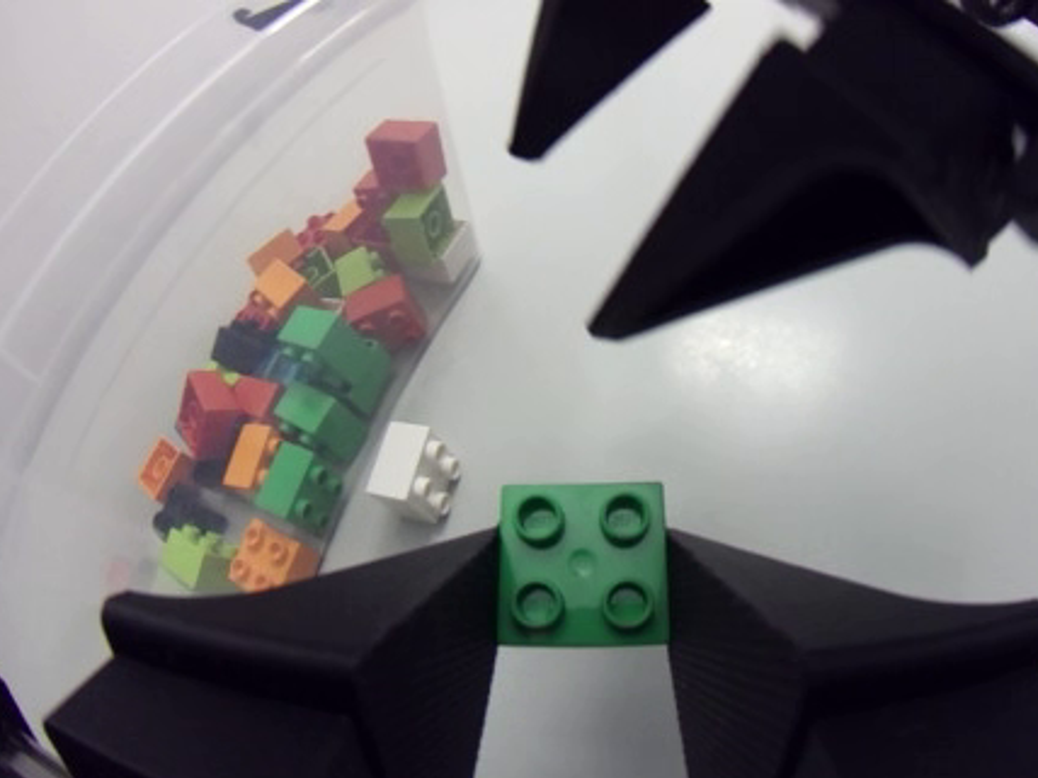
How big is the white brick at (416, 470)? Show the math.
Actual size ≈ 3.6 cm
Endpoints: (402, 514), (430, 429)
Size in the image = √((430 − 402)² + (514 − 429)²) = 89 px
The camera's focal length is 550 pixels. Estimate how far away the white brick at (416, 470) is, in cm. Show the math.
Depth = focal length × actual size / size in the image = 550 × 3.6 / 89 = 22.2 cm
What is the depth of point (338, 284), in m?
0.20
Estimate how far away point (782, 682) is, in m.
0.04
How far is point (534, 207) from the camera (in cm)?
31.4
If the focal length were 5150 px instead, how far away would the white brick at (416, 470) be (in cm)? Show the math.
Depth = focal length × actual size / size in the image = 5150 × 3.6 / 89 = 208.3 cm
